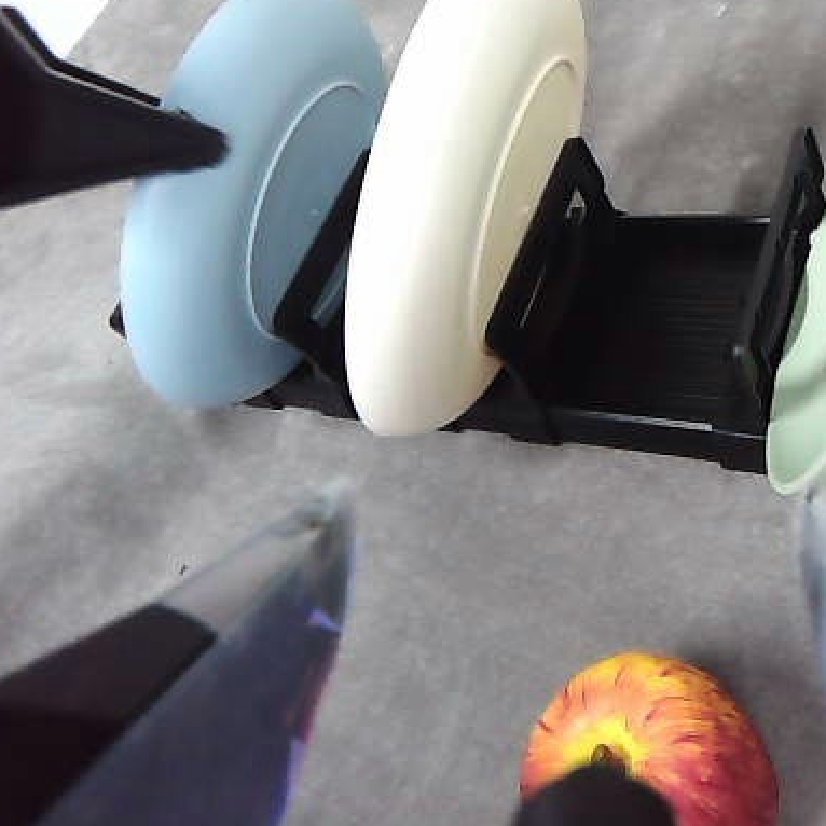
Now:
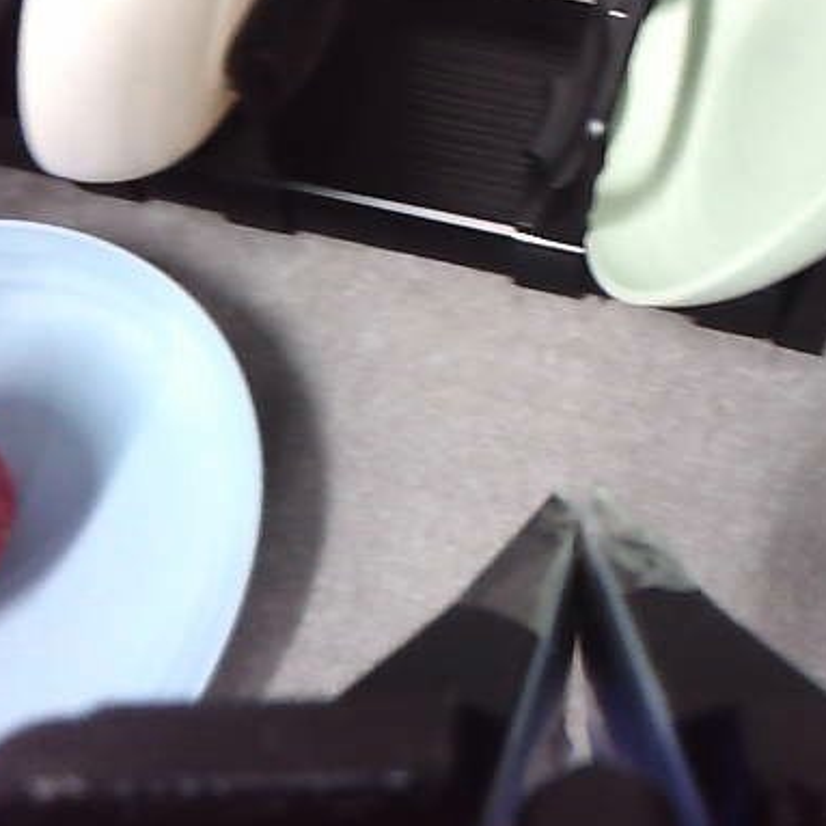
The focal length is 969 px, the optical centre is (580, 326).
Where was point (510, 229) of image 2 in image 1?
[709, 426]
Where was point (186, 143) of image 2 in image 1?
[464, 399]
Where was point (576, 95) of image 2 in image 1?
[762, 303]
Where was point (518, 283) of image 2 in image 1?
[725, 467]
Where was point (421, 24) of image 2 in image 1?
[645, 261]
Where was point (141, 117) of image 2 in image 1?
[426, 394]
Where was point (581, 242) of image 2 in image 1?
[763, 431]
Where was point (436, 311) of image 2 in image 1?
[665, 496]
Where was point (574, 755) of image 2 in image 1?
out of view
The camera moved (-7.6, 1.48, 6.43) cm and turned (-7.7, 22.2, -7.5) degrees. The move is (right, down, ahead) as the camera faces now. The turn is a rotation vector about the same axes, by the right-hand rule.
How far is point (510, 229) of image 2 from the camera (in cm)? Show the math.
Same point in image 1: (709, 426)
Lens distortion: small
Corrected for the turn = (709, 426) rotated by (7.7, -22.2, 7.5) degrees = (322, 286)
Parallax in x = 322 - 510 = -188 px
Pixels from centre = 322 - 580 = -258 px
Depth = (focal length × move right - pixels from centre × move ahead) / parallax = (969 × (-7.6) - (-258) × 6.43) / (-188) = (-7364.4 - (-1658.94)) / (-188) = -5705.46 / (-188) = 30.3 cm
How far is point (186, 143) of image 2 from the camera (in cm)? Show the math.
Same point in image 1: (464, 399)
Lens distortion: small
Corrected for the turn = (464, 399) rotated by (7.7, -22.2, 7.5) degrees = (42, 223)
Parallax in x = 42 - 186 = -144 px
Pixels from centre = 42 - 580 = -538 px
Depth = (focal length × move right - pixels from centre × move ahead) / parallax = (969 × (-7.6) - (-538) × 6.43) / (-144) = (-7364.4 - (-3459.34)) / (-144) = -3905.06 / (-144) = 27.1 cm
